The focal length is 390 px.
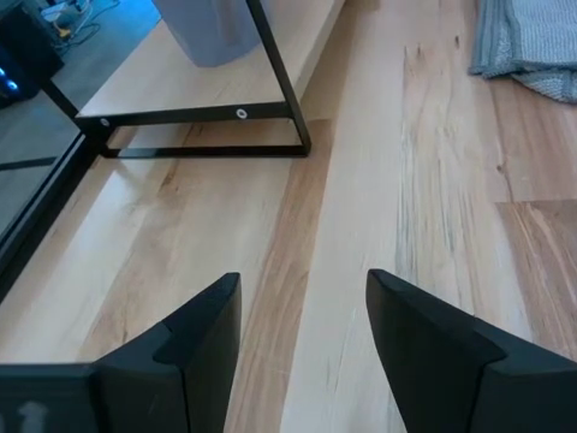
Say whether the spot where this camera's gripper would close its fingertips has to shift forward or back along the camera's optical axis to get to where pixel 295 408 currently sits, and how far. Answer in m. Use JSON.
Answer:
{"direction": "forward", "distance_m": 0.059}

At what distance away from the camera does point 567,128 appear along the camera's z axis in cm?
22.1

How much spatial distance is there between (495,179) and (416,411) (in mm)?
169

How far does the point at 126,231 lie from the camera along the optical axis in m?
0.27

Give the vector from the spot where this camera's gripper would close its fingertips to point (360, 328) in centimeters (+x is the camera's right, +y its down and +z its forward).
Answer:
(3.0, 3.2, 7.3)

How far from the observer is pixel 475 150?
0.23 metres

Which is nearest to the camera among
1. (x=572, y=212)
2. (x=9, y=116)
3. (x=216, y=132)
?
(x=572, y=212)

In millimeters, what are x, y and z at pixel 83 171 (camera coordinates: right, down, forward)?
(-184, -41, 338)

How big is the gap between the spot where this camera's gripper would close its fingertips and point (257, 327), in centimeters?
9.8

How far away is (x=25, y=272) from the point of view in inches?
10.97

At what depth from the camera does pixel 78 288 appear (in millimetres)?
253

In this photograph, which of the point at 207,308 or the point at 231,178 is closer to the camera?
the point at 207,308

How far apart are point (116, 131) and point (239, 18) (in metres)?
0.17

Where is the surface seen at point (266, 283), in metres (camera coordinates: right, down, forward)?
(-0.013, 0.037, 0.213)

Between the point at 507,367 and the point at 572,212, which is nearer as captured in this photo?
the point at 507,367

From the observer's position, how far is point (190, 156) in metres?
0.31

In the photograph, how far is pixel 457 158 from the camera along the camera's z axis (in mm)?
230

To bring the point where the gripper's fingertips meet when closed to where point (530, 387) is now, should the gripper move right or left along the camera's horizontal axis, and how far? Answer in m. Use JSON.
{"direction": "right", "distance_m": 0.027}

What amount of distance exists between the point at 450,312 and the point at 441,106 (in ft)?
0.70

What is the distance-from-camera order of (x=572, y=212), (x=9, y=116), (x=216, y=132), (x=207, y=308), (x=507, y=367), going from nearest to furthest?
(x=507, y=367) → (x=207, y=308) → (x=572, y=212) → (x=216, y=132) → (x=9, y=116)

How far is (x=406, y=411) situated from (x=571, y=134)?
0.20 m

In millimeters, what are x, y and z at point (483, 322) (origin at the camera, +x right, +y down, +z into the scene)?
(36, 20, 75)

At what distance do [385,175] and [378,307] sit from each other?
15.2cm

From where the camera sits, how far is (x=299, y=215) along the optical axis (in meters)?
0.24

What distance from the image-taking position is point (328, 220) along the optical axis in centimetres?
22.8

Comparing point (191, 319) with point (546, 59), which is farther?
point (546, 59)
